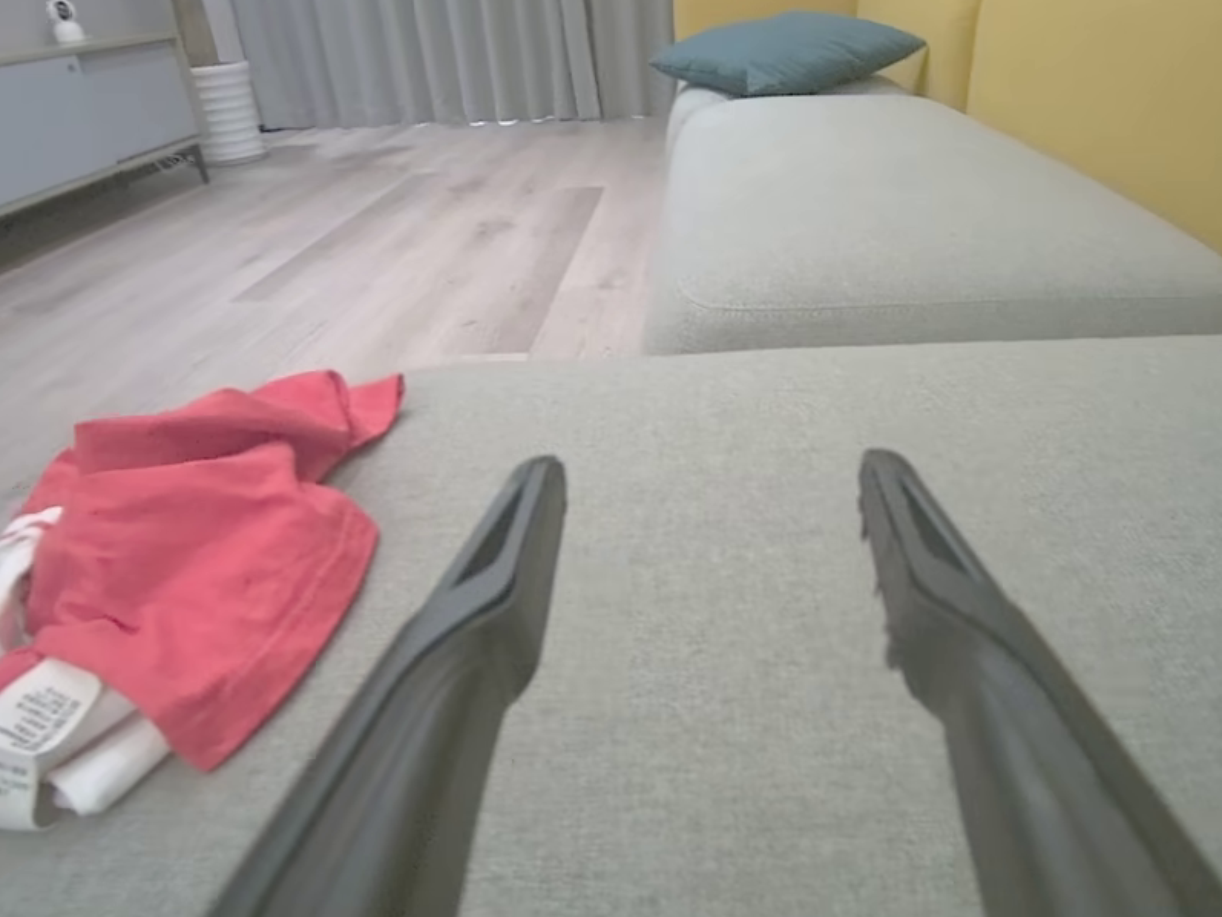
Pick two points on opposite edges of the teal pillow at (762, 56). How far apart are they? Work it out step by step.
Actual span ≈ 64.3 cm
Opposite edges: (654, 67), (922, 40)
Span in pixels = √((922 − 654)² + (67 − 40)²) = 269 px
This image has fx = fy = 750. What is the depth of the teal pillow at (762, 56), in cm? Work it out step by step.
Distance = focal length × actual span / span in pixels = 750 × 64.3 / 269 = 179.3 cm
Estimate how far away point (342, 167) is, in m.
2.862
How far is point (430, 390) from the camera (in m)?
0.469
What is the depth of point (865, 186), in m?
0.846
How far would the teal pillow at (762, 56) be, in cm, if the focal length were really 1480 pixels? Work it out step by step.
Distance = focal length × actual span / span in pixels = 1480 × 64.3 / 269 = 353.8 cm
